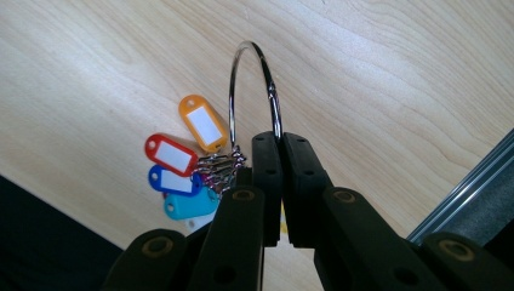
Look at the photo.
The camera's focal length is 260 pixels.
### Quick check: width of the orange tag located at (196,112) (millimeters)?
23 mm

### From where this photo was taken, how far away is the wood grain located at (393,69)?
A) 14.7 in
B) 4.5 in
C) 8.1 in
C) 8.1 in

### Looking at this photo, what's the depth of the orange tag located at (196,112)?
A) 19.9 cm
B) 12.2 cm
A) 19.9 cm

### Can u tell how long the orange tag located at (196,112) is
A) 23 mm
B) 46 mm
B) 46 mm

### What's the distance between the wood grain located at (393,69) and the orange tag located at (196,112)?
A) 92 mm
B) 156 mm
B) 156 mm

